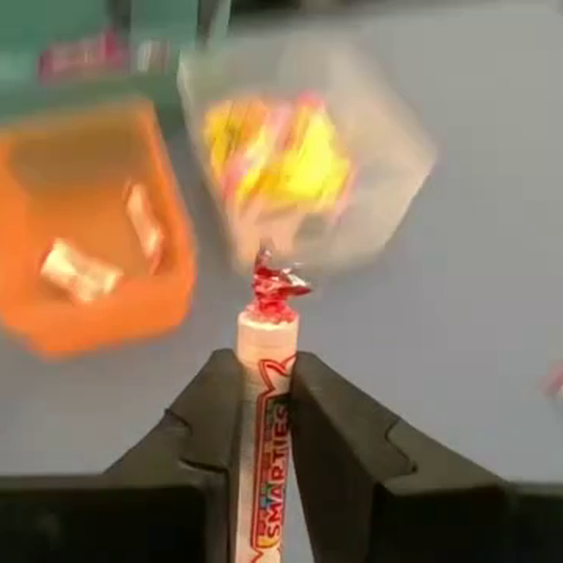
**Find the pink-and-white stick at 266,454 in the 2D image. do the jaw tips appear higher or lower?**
higher

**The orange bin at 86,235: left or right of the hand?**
left

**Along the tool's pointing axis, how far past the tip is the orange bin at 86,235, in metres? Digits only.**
0.296

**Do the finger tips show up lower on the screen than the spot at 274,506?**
no

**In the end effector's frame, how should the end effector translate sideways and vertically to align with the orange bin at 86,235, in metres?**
left 0.122, down 0.050

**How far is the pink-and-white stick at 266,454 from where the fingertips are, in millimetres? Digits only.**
18

